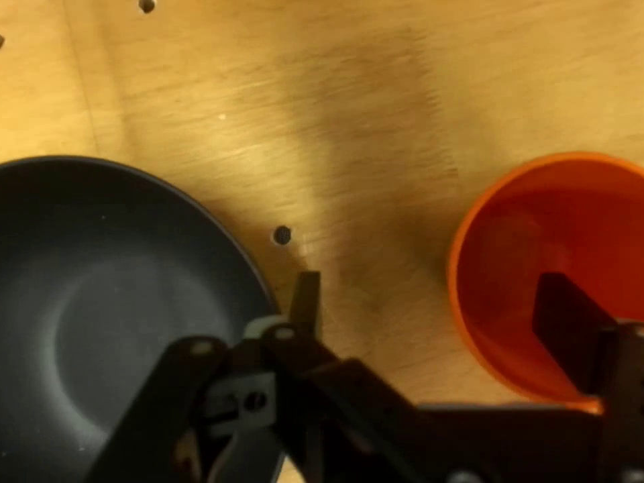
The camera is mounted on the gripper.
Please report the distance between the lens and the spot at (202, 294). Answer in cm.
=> About 24.3 centimeters
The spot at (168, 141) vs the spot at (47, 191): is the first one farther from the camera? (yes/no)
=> Yes
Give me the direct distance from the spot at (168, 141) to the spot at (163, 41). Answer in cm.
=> About 5.0 centimeters
